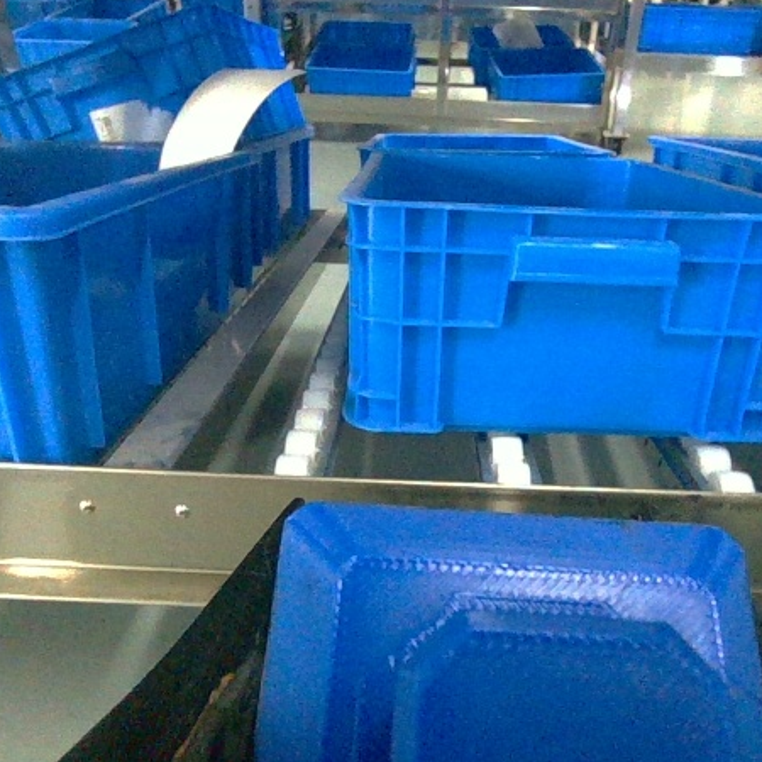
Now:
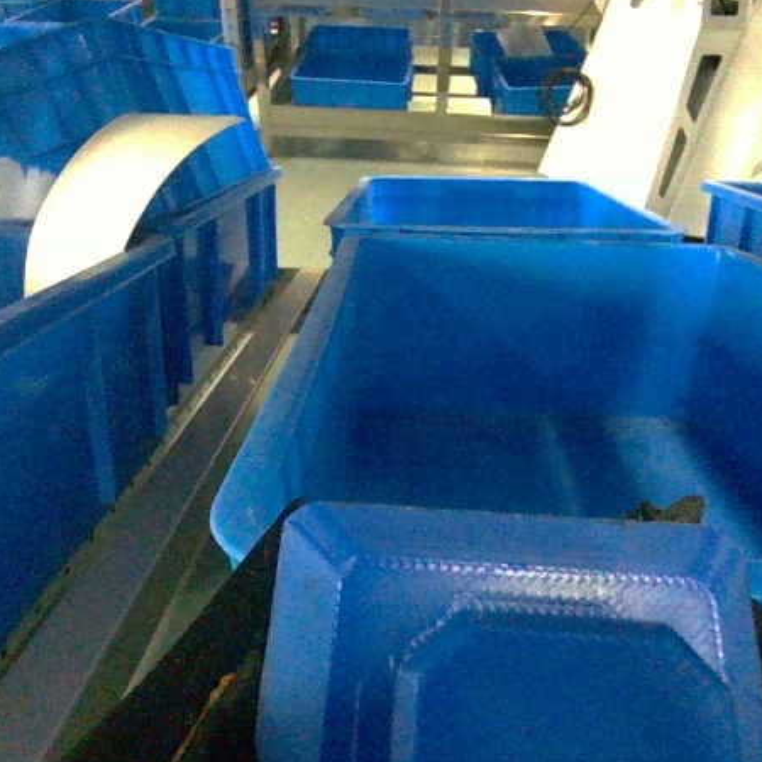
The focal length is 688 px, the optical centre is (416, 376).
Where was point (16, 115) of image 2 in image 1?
[146, 71]
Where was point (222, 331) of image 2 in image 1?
[277, 238]
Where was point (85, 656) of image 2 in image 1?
[236, 358]
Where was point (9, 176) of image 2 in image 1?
[138, 114]
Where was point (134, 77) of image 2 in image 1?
[224, 45]
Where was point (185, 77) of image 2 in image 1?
[251, 49]
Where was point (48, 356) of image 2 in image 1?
[203, 200]
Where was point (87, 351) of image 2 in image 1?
[217, 207]
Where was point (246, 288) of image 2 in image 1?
[290, 216]
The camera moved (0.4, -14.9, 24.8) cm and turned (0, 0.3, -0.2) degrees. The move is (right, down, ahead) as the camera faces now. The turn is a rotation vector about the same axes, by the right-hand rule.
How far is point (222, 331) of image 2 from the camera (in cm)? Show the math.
Match in image 1: (277, 238)
Lens distortion: small
With the camera's turn undone = (277, 238) rotated by (0, -0.3, 0.2) degrees = (274, 237)
Disparity in y = 237 − 331 = -94 px
Pixels from centre = 237 − 376 = -139 px
Depth = (focal length × move down − pixels from centre × move ahead) / disparity = (688 × (-14.9) − (-139) × 24.8) / (-94) = (-10251.2 − (-3447.2)) / (-94) = -6804 / (-94) = 72.4 cm
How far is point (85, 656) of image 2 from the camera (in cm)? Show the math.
Match in image 1: (236, 358)
Lens distortion: small
With the camera's turn undone = (236, 358) rotated by (0, -0.3, 0.2) degrees = (232, 357)
Disparity in y = 357 − 656 = -299 px
Pixels from centre = 357 − 376 = -19 px
Depth = (focal length × move down − pixels from centre × move ahead) / disparity = (688 × (-14.9) − (-19) × 24.8) / (-299) = (-10251.2 − (-471.2)) / (-299) = -9780 / (-299) = 32.7 cm
